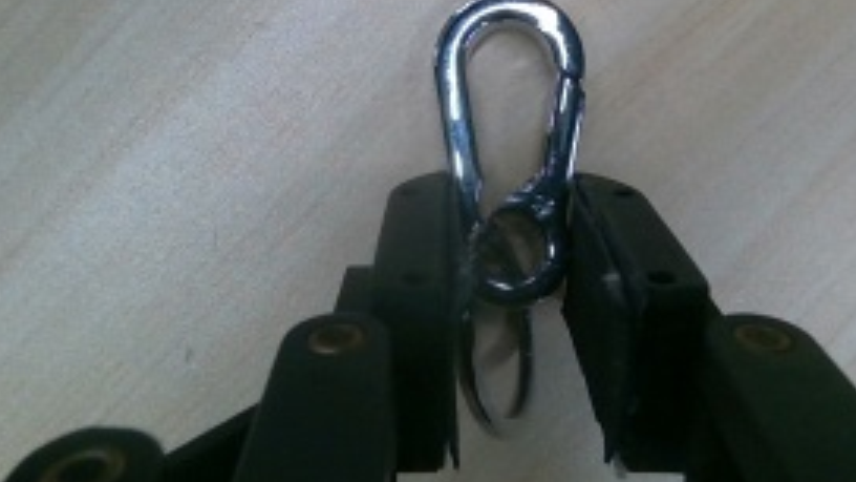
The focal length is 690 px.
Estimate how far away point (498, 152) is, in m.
0.096
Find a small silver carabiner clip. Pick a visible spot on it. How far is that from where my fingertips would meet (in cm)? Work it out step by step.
Where the fingertips would meet: pixel (505, 234), depth ≈ 11.4 cm
Small silver carabiner clip: pixel (508, 7), depth ≈ 11.0 cm
Forward = object depth − fingertip depth = 11.0 − 11.4 = -0.4 cm
Right of the fingertips ≈ 0.0 cm
Down from the fingertips ≈ -3.7 cm
Total distance = √(forward² + right² + down²) = √((-0.4)² + 0.0² + (-3.7)²) = 3.7 cm
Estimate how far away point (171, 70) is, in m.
0.107
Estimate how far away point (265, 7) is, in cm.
10.8
